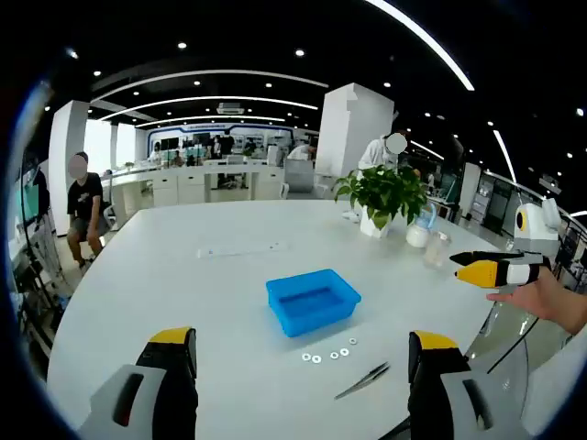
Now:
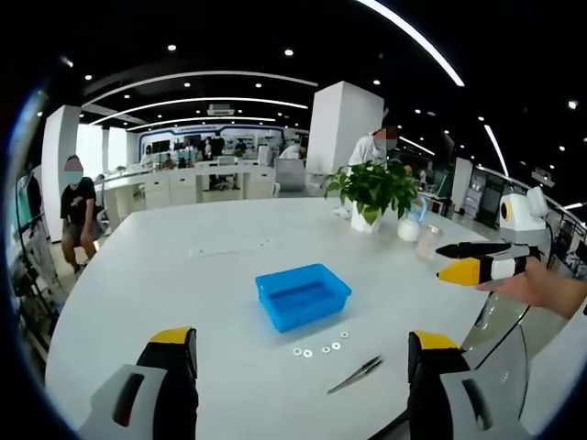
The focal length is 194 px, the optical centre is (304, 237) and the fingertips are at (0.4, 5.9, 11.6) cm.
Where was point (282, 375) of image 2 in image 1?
[292, 380]
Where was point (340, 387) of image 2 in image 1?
[347, 392]
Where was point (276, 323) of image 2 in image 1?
[285, 328]
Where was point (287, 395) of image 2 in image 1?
[296, 400]
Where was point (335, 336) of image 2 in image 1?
[343, 342]
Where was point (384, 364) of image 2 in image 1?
[391, 370]
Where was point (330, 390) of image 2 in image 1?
[337, 396]
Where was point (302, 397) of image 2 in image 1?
[310, 402]
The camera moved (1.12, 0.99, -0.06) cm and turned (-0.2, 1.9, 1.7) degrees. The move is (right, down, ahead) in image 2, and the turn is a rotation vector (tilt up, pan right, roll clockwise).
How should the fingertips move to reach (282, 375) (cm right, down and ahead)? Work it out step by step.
Match in image 1: (292, 380)
Lens distortion: too large to triangulate
Estimated depth: about 24.8 cm
Right of the camera: about -3.4 cm
Down from the camera: about 21.7 cm
Offset = (right, down, depth) - fingertips = (-3.4, 21.7, 24.8) - (0.4, 5.9, 11.6) = (-3.8, 15.8, 13.2) cm
Would closing now pinch that exact spot? no
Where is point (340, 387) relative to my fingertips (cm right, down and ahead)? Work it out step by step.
Match in image 1: (347, 392)
Lens distortion: too large to triangulate
Estimated depth: about 23.3 cm
Right of the camera: about 5.7 cm
Down from the camera: about 23.6 cm
Offset = (right, down, depth) - fingertips = (5.7, 23.6, 23.3) - (0.4, 5.9, 11.6) = (5.3, 17.7, 11.7) cm
Would closing now pinch that exact spot? no
